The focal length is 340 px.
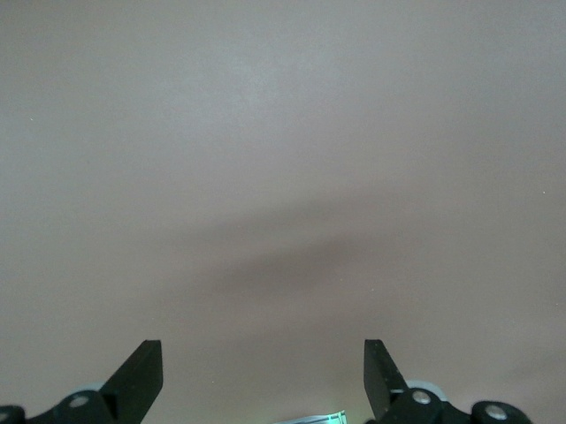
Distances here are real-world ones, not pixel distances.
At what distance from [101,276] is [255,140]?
1.143ft

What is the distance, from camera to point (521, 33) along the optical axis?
0.53 meters

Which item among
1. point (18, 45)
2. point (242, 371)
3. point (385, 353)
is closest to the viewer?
point (385, 353)

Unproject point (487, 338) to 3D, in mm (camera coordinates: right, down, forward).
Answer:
(385, 235, 648)

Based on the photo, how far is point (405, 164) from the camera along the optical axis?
56.4cm

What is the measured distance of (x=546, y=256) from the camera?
616 millimetres

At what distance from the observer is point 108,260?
22.62 inches

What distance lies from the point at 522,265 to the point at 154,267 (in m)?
0.65

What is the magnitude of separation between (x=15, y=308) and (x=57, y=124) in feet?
1.08

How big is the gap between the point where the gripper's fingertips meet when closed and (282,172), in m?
0.41

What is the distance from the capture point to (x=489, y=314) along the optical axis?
63.7 cm

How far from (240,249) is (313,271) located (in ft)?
0.44

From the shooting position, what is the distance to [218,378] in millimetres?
638

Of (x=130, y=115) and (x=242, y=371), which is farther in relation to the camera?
(x=242, y=371)

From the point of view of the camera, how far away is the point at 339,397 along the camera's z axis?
2.170ft

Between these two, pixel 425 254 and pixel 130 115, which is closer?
pixel 130 115

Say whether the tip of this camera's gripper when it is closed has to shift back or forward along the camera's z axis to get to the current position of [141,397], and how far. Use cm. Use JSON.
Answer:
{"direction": "back", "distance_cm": 3.5}

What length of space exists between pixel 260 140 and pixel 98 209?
0.29m

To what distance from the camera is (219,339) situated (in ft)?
2.03

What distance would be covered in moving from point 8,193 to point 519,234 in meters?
0.86

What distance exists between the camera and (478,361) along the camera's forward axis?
2.162 ft

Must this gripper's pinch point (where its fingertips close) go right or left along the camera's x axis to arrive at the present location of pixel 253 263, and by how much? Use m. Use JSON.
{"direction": "left", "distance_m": 0.045}

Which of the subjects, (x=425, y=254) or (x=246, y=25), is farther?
(x=425, y=254)

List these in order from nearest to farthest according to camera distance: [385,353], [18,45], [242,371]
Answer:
[385,353] → [18,45] → [242,371]

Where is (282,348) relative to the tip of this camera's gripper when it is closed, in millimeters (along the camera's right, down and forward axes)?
(4, 182, 466)

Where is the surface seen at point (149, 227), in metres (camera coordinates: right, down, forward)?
(-0.225, 0.019, 0.566)

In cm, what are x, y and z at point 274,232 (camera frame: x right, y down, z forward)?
(-1.9, 2.8, 57.9)
